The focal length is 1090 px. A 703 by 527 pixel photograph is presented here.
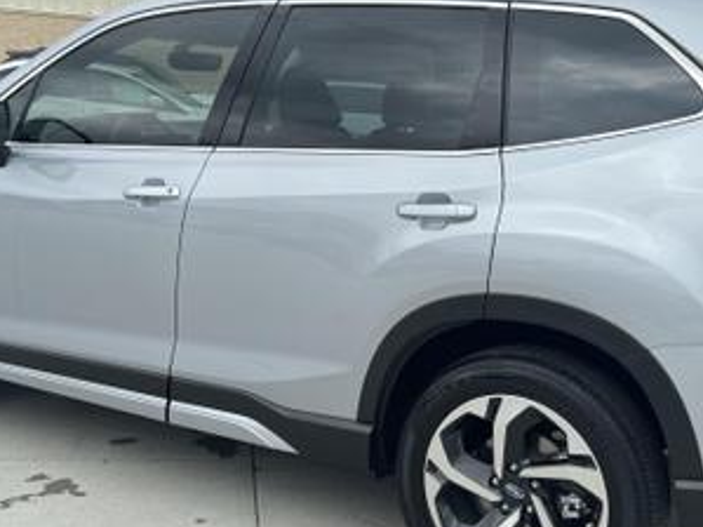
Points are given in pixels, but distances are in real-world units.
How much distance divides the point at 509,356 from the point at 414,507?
0.55 metres

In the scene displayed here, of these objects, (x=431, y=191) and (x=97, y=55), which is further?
(x=97, y=55)

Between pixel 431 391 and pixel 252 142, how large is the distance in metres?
1.01

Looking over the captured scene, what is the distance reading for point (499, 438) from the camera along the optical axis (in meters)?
3.00

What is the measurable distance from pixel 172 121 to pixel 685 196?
1804 millimetres

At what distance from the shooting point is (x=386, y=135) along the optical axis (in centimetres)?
325

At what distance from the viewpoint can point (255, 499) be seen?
3946mm

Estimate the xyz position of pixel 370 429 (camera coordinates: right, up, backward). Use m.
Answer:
(0.06, -0.49, -3.25)

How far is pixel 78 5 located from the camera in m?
21.4

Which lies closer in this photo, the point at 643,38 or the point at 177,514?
the point at 643,38

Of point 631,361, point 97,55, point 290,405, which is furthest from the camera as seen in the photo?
point 97,55

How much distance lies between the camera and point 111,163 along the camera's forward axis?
3.78 meters

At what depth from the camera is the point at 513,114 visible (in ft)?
10.0

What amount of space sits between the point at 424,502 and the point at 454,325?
54 cm

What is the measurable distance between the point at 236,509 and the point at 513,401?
4.32 feet

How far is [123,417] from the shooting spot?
480 centimetres

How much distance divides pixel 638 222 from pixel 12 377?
2467mm

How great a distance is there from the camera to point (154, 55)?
3939 millimetres

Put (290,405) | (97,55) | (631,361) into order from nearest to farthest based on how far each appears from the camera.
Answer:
(631,361) < (290,405) < (97,55)

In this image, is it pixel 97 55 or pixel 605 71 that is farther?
pixel 97 55

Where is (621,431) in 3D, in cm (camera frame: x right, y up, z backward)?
(70, -43, -284)

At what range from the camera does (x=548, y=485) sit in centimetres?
297

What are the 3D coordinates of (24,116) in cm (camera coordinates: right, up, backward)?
(-123, 56, -411)
